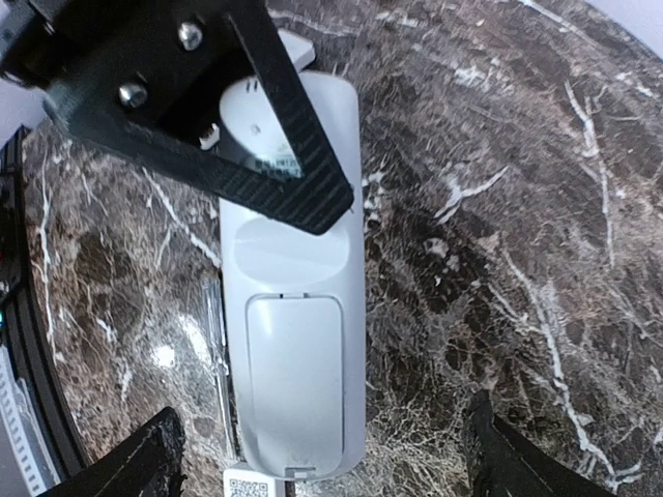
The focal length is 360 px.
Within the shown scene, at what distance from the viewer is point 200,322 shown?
241mm

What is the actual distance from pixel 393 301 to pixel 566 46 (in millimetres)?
307

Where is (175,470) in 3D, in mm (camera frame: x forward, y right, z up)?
(85, -43, -65)

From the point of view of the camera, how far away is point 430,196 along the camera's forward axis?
0.773ft

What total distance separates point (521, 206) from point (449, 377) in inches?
4.96

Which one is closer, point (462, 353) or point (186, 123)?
point (186, 123)

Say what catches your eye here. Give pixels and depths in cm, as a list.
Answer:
- QR label (254, 485): 17.9 cm
- white remote control (295, 311): 10.4 cm
- dark marble table (497, 207): 22.3 cm

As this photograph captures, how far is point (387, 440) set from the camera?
19.2 centimetres

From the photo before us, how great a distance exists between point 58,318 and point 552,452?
41.8cm

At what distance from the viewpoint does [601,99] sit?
0.751 feet

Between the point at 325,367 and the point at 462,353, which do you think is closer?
the point at 325,367

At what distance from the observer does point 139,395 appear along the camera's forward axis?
0.233 metres

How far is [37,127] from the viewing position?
1.293 ft

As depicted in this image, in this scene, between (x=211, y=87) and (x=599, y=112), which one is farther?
(x=599, y=112)

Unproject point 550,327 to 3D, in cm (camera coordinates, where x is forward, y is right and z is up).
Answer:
(19.1, 14.6, -5.0)

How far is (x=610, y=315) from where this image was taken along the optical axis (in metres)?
0.182

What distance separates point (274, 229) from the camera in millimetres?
104

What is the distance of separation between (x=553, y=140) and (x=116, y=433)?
1.372 feet
